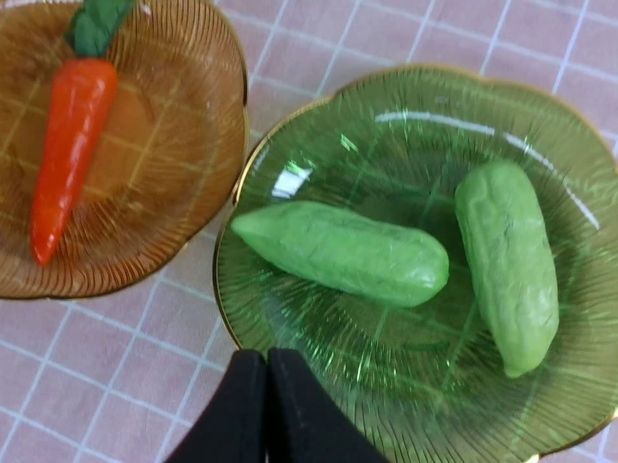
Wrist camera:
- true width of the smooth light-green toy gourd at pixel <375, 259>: 47mm
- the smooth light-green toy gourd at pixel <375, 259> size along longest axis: 130mm
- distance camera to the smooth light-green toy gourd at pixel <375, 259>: 334mm
